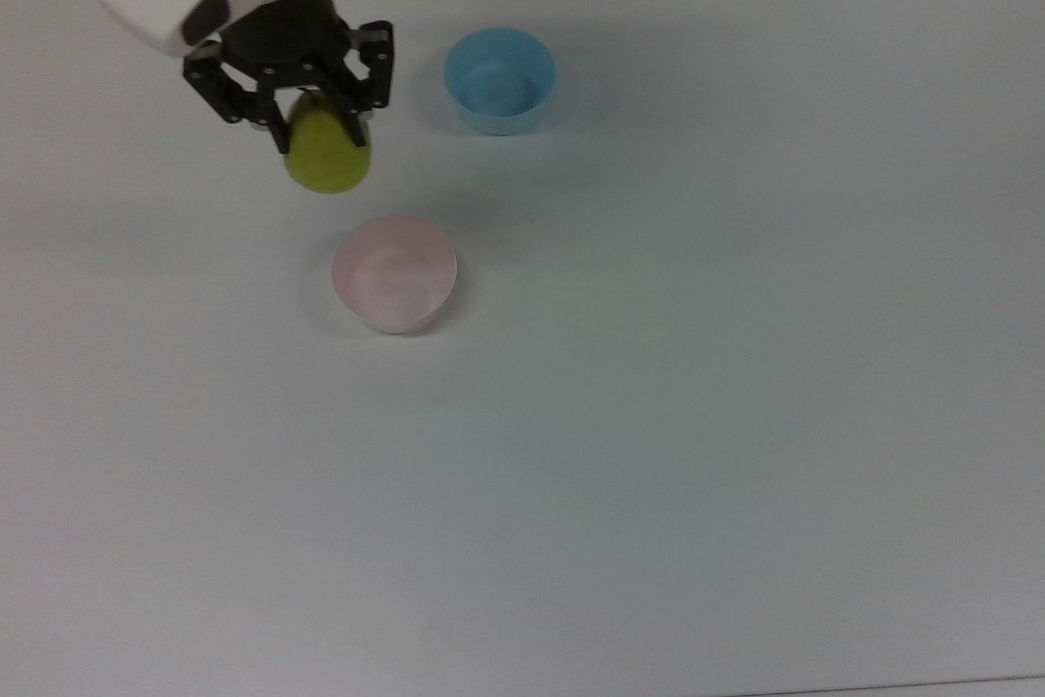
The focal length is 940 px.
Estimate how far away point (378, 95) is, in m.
0.657
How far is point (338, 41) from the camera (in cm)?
60.8
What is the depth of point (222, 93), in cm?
63.7
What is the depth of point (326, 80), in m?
0.631
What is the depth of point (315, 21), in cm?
57.2
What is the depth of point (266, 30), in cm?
55.7
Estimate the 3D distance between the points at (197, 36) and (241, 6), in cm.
2.9
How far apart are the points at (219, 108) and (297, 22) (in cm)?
12.2
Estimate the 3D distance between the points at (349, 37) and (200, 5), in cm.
13.3
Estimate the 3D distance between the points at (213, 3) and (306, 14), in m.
0.069
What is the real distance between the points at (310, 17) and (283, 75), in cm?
7.3
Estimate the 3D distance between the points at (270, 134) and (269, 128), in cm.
0.7
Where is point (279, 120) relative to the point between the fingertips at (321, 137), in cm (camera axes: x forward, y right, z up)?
-2.1, -2.6, 0.8
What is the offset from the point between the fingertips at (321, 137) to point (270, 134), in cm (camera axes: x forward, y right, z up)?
-2.7, -3.0, -0.3
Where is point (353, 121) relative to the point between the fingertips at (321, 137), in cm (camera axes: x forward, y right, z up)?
-2.8, 3.0, 0.6
